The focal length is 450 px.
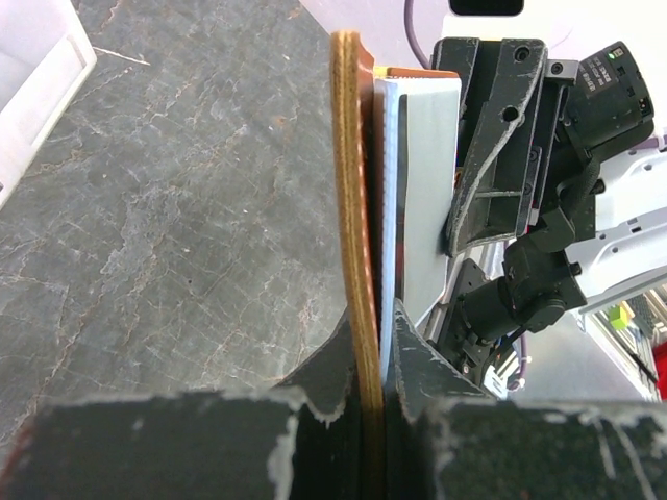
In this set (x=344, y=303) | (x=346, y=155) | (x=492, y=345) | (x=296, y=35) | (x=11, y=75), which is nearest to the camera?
(x=346, y=155)

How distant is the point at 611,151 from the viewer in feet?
0.98

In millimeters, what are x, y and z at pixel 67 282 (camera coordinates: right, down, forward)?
(-158, 20, 286)

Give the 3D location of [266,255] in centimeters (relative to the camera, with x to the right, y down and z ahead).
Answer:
(-5.6, 0.5, 39.3)

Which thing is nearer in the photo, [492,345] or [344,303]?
[344,303]

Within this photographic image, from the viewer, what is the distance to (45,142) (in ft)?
1.06

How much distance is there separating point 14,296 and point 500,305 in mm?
418

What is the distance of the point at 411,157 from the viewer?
13.2 cm

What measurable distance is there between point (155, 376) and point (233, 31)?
402 millimetres

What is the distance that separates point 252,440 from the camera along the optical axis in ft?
0.11

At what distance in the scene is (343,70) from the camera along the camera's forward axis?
73 mm

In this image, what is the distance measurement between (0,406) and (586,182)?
37.9 cm

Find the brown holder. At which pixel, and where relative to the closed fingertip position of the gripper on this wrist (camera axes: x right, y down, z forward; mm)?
(348, 199), offset (-12, -28, -72)

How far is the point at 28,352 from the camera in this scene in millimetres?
257

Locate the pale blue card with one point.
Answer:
(389, 261)

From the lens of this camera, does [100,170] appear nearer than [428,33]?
Yes

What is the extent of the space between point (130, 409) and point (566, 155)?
338mm

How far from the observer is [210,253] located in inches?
14.13

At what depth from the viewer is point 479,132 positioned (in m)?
0.20
